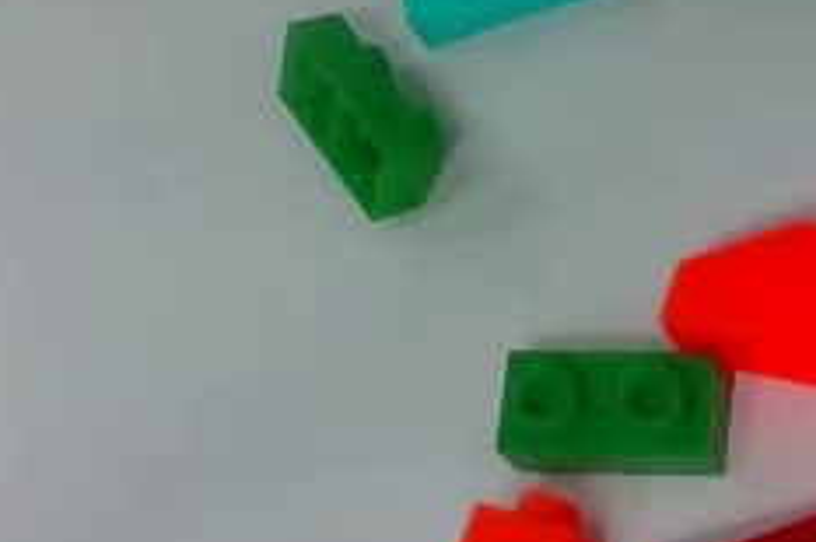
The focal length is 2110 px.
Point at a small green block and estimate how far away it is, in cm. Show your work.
Position in the image: (583, 410)
Endpoints: (502, 412), (726, 412)
Span in pixels = 726 - 502 = 224 px
Physical span: about 3.2 cm
Depth = focal length * physical span / span in pixels = 2110 * 3.2 / 224 = 30.1 cm
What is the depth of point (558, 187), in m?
0.327
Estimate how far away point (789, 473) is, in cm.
29.6
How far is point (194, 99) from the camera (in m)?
0.358
